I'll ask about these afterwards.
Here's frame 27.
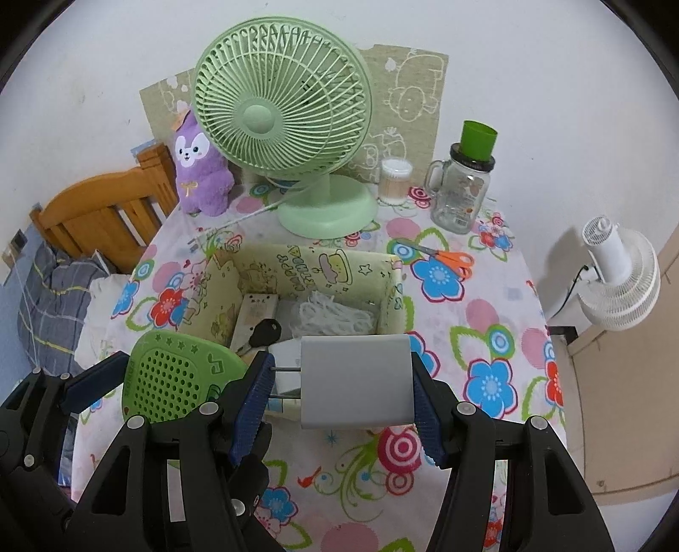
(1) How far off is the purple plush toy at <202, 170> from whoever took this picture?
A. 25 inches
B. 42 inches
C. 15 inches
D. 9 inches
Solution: C
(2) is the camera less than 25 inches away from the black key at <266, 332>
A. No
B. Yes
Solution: B
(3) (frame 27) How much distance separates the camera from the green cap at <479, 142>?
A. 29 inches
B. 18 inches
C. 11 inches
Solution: C
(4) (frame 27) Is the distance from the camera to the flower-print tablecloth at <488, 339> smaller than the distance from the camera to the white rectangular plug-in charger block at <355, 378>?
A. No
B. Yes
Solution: A
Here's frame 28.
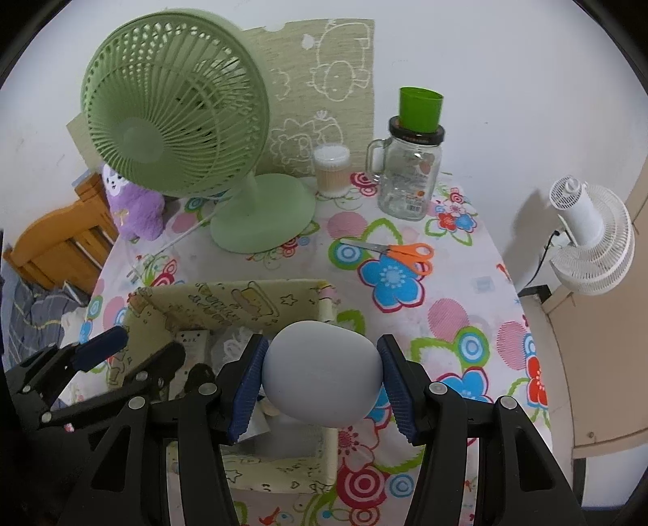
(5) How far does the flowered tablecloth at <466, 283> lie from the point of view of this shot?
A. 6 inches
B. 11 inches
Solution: B
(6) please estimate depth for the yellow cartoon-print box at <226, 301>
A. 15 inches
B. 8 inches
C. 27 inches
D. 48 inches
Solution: B
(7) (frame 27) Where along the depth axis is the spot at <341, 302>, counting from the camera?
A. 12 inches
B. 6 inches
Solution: A
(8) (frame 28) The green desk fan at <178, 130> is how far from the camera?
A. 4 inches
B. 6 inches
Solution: B
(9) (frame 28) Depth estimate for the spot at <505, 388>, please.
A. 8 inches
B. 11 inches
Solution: A
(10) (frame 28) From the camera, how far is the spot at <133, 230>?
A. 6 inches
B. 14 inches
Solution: B
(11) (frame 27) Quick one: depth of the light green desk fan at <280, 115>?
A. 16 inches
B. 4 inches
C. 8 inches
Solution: C
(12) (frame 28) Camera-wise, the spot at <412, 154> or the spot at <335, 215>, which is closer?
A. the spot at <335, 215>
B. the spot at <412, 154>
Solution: B
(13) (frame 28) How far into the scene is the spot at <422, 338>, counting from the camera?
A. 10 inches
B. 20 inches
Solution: A
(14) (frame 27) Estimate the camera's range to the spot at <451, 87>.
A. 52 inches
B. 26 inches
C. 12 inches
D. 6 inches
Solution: C
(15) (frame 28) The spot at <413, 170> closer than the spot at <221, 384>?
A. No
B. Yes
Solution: A
